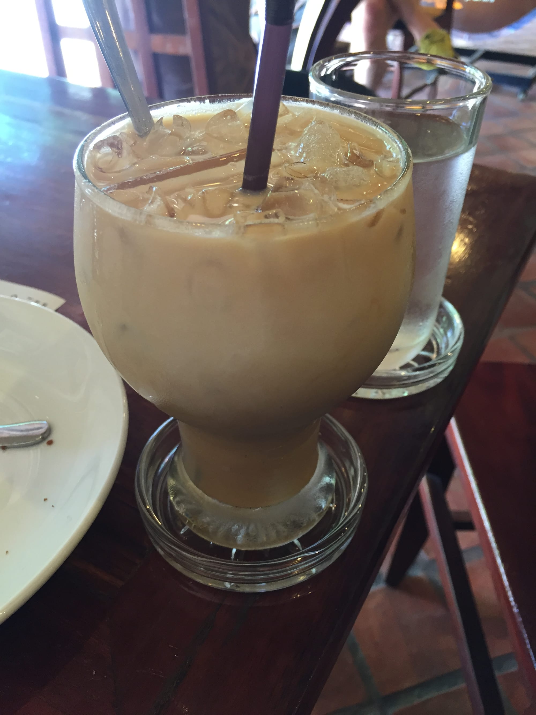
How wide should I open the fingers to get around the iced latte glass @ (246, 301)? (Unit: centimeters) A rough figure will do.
9 cm.
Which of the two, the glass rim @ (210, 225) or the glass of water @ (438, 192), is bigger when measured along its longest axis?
The glass of water.
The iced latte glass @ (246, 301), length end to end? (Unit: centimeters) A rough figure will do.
14 cm.
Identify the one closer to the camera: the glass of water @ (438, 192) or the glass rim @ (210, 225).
The glass rim.
